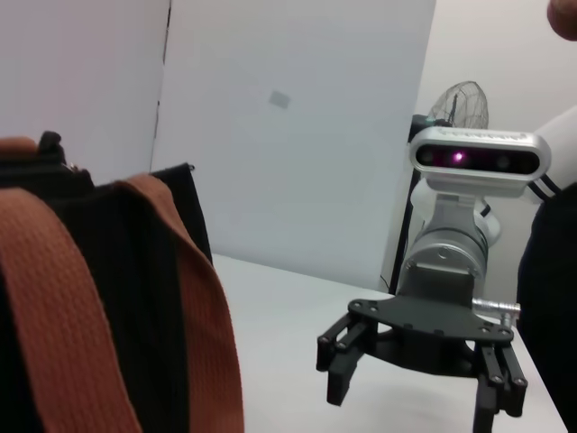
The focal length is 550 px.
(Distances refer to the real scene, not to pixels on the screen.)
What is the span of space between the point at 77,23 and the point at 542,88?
6.601 ft

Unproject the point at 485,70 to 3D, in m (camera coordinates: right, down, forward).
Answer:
(0.794, -0.580, 2.170)

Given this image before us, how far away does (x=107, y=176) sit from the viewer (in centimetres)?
72.0

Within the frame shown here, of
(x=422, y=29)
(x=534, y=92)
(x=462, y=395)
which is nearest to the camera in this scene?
(x=462, y=395)

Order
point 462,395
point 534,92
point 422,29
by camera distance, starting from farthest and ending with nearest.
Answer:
point 534,92 → point 422,29 → point 462,395

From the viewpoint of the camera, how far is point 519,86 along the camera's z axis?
2.172m

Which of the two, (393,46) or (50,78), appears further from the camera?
(393,46)

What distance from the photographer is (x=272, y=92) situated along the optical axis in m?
0.797

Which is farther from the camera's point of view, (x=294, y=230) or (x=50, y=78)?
(x=294, y=230)

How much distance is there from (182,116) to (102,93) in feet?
0.506

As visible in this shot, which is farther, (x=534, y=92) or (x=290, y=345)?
(x=534, y=92)

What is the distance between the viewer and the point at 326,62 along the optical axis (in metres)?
0.782

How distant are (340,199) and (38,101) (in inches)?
16.83

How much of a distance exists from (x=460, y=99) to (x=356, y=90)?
1.552 metres

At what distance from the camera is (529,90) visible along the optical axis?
85.55 inches

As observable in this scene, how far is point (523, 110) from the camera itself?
2.189 m

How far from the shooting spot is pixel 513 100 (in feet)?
7.169

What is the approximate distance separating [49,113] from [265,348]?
0.341 metres

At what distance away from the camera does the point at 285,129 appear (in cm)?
80.7

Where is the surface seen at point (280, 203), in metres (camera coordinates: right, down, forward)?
(-0.003, -0.023, 0.828)

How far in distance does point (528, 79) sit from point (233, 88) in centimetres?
174.7

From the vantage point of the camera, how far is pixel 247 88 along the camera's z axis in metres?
0.799

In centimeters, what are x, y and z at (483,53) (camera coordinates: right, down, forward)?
(78.2, -64.3, 215.7)
